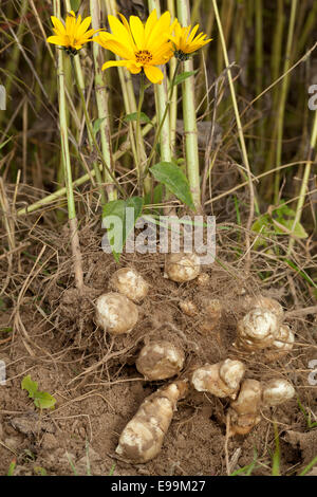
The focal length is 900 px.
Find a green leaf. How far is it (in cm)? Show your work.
Pixel: (120, 221)
Opposite edges: (115, 259), (131, 197)
Size in the image = √((131 − 115)² + (259 − 197)²) = 64 px
Actual size ≈ 6.7 cm
Depth = focal length × actual size / size in the image = 900 × 6.7 / 64 = 94.2 cm
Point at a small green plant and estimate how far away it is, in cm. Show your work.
Pixel: (276, 454)
Opposite edges: (276, 424), (276, 475)
Size in the image = 475 − 424 = 51 px
Actual size ≈ 4.8 cm
Depth = focal length × actual size / size in the image = 900 × 4.8 / 51 = 84.7 cm
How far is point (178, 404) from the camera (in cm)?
95.9
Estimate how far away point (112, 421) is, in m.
0.933
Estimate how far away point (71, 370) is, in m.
0.986
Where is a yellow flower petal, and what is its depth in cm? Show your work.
Pixel: (120, 31)
Opposite edges: (109, 16), (135, 48)
Size in the image = √((135 − 109)² + (48 − 16)²) = 41 px
Actual size ≈ 4.1 cm
Depth = focal length × actual size / size in the image = 900 × 4.1 / 41 = 90.0 cm
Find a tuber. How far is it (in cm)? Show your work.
Pixel: (150, 424)
Opposite edges: (127, 460), (180, 381)
Size in the image = √((180 − 127)² + (460 − 381)²) = 95 px
Actual size ≈ 9.5 cm
Depth = focal length × actual size / size in the image = 900 × 9.5 / 95 = 90.0 cm
